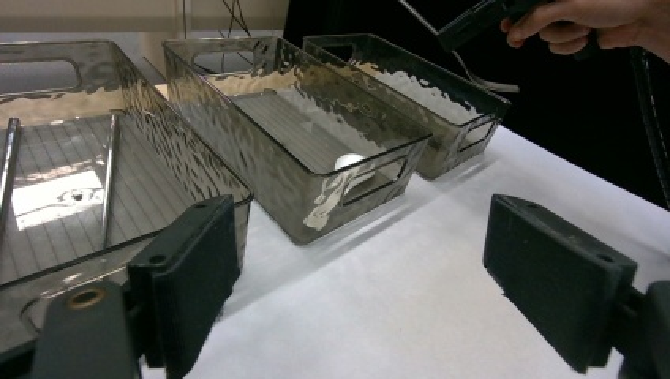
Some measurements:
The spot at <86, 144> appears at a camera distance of 32cm.
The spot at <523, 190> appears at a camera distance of 44cm.
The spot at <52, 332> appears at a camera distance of 5cm.
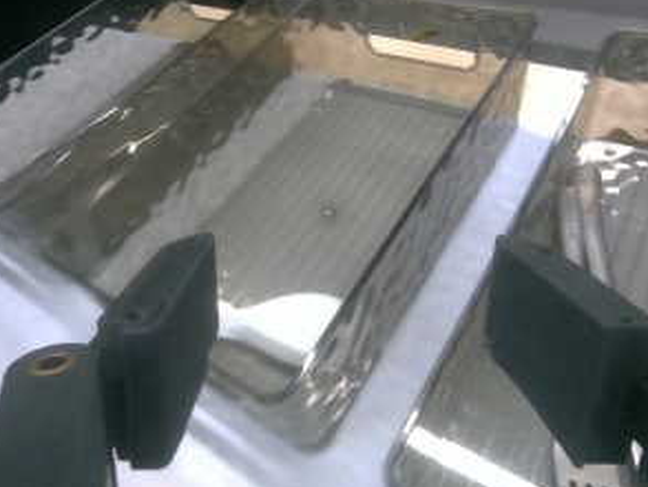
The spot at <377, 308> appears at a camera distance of 22cm.
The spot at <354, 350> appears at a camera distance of 21cm.
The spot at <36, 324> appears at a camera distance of 30cm.
